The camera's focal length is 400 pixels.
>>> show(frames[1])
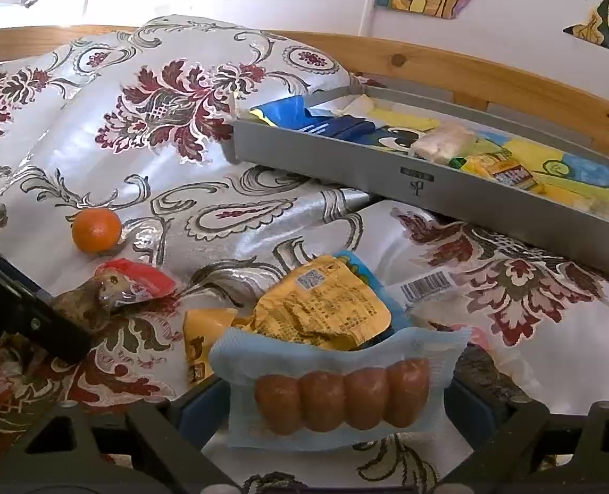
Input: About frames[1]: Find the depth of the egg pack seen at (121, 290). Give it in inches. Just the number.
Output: 8.2
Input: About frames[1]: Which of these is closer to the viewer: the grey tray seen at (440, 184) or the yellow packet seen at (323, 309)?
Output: yellow packet
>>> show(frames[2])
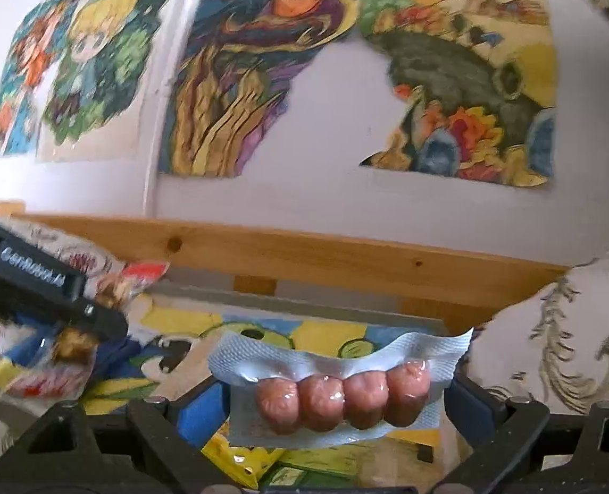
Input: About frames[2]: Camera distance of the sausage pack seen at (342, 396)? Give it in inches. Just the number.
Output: 4.4
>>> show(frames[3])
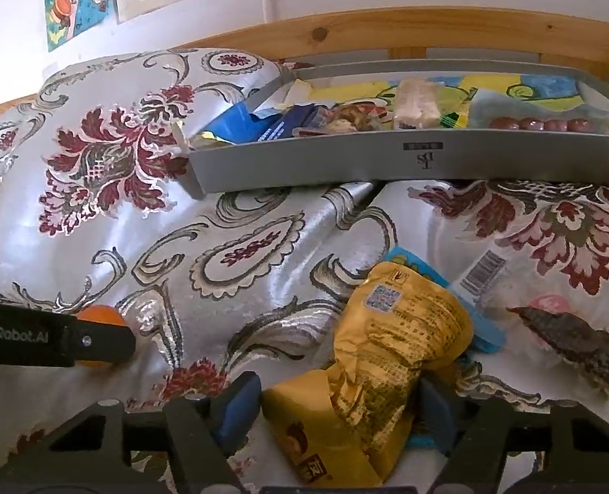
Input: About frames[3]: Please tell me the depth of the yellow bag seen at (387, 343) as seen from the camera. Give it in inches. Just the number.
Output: 5.8
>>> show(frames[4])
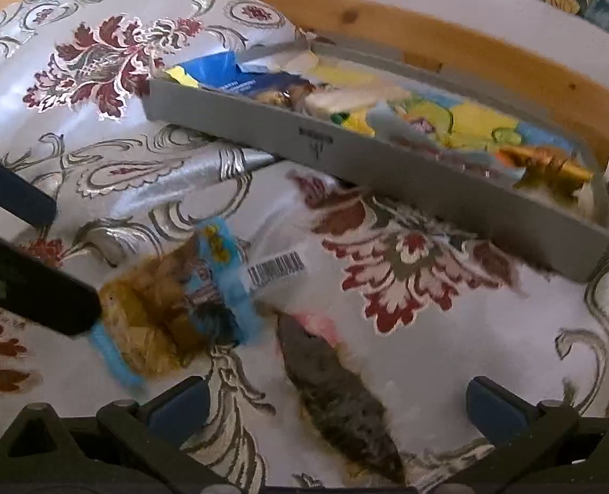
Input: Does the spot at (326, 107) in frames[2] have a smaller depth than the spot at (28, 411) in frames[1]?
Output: No.
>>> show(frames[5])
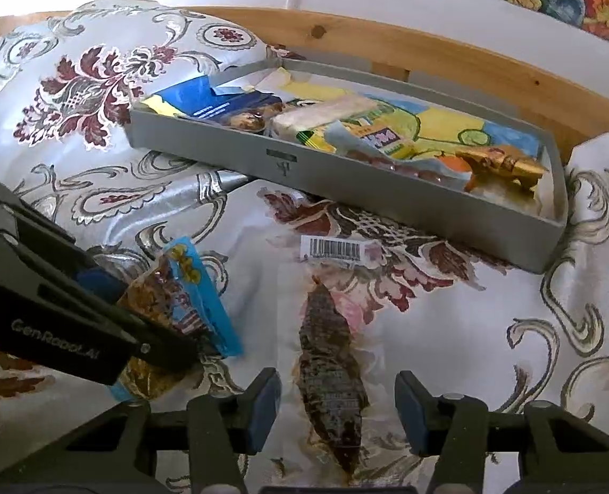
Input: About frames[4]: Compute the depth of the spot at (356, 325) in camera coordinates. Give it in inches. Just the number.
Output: 6.7
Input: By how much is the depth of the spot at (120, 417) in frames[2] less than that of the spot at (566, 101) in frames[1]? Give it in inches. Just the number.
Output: 11.9
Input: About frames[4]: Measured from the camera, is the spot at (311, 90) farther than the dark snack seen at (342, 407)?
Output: Yes.
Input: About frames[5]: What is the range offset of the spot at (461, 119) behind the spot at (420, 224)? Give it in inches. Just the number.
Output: 6.9
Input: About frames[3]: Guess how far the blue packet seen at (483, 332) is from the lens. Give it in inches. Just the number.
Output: 6.3
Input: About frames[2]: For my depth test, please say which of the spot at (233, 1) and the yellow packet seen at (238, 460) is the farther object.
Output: spot at (233, 1)
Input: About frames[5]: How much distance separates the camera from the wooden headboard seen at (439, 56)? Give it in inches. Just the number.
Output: 16.5
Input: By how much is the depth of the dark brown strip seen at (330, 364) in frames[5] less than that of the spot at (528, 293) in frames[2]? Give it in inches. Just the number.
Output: 8.9
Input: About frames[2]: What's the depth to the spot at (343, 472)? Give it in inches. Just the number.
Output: 8.4
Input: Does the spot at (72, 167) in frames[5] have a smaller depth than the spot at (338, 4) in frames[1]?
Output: Yes.
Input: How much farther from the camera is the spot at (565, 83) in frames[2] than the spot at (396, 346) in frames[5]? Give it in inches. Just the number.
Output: 9.1
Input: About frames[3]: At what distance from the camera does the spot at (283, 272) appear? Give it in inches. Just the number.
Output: 7.8
